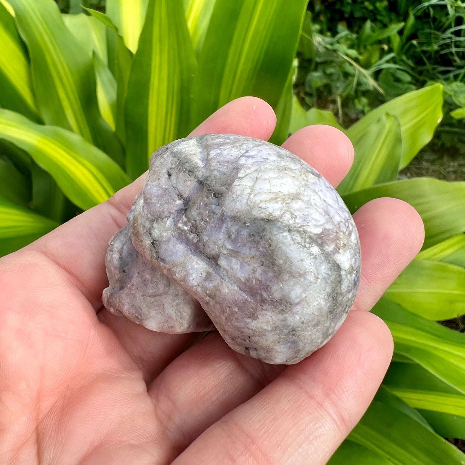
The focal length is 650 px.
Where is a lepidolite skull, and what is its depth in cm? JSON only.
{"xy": [237, 247], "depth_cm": 14.4}
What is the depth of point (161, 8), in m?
0.181
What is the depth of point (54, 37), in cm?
19.7
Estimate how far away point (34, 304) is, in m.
0.158
